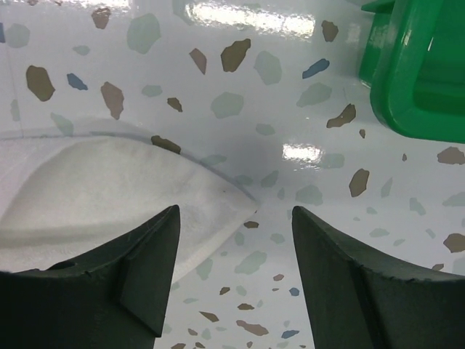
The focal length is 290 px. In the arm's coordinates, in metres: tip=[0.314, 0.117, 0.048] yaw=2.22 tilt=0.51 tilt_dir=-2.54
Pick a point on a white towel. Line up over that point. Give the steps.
White towel: at (75, 193)
Spot straight below the gripper: (234, 183)
Offset right in the image ≈ -0.105 m
Offset up in the image ≈ -0.007 m
Image right, in the arm's axes = (cos(yaw), sin(yaw)) = (cos(2.22), sin(2.22)) = (-0.605, 0.797)
Image up, in the arm's axes = (-sin(yaw), cos(yaw)) = (-0.797, -0.605)
Move = offset right × image right + offset up × image up = -0.105 × (-0.605, 0.797) + (-0.007) × (-0.797, -0.605) = (0.069, -0.079) m
Goal = tip + move = (0.314, 0.117) + (0.069, -0.079) = (0.383, 0.038) m
Distance to move = √(0.069² + (-0.079)²) = 0.105 m
Already lined up (within 0.02 m)? 0.105 ≥ 0.02, so no
